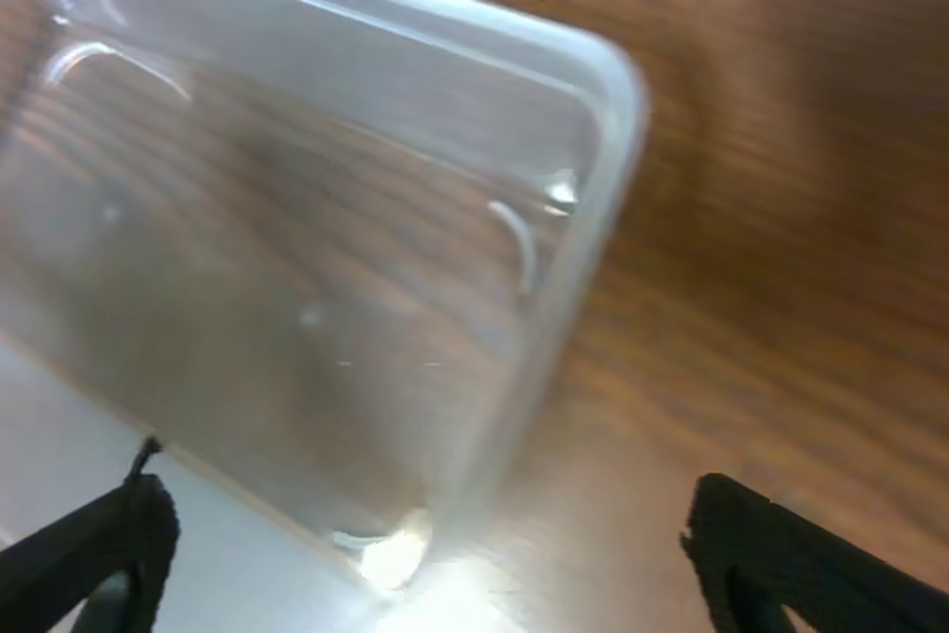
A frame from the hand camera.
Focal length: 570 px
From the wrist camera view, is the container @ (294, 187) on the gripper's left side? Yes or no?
yes
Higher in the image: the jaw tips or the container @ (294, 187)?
the container @ (294, 187)
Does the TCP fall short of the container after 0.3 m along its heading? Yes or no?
no
